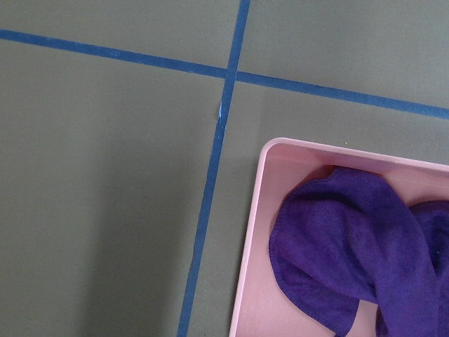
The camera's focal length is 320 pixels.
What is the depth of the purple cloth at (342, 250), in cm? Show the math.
Actual size ≈ 14.7 cm
Edge pixels: (269, 249), (428, 253)
Apparent size = √((428 − 269)² + (253 − 249)²) = 159 px
Depth = focal length × actual size / apparent size = 320 × 14.7 / 159 = 29.6 cm
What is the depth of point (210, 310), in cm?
33.8
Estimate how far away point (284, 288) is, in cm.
33.0
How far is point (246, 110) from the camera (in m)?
0.335
